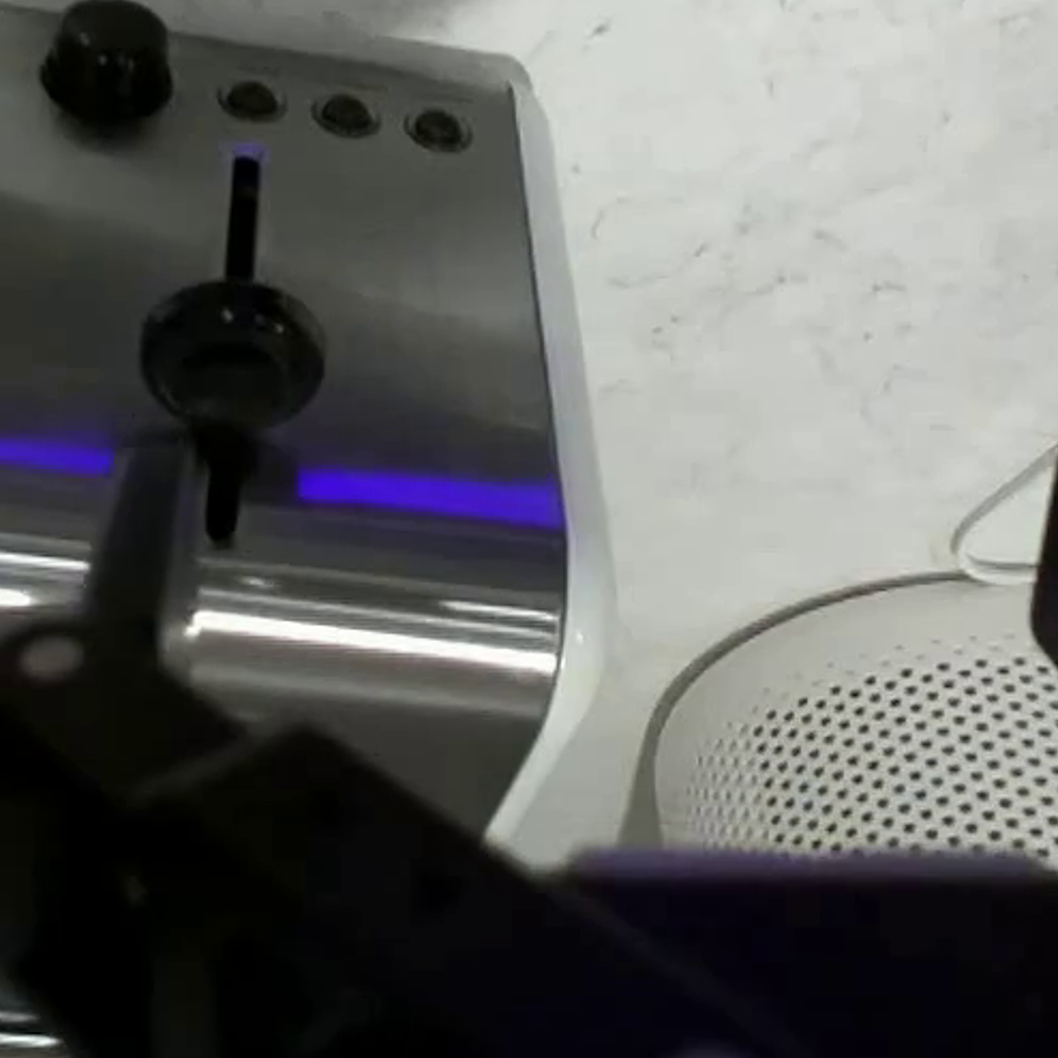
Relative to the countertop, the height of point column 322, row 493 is 16.0 cm.
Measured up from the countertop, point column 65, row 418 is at 15.0 cm.
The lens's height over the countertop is 34.1 cm.
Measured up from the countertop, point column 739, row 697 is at 2.6 cm.
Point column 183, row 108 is 5.5 cm above the countertop.
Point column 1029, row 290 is 0.0 cm above the countertop.
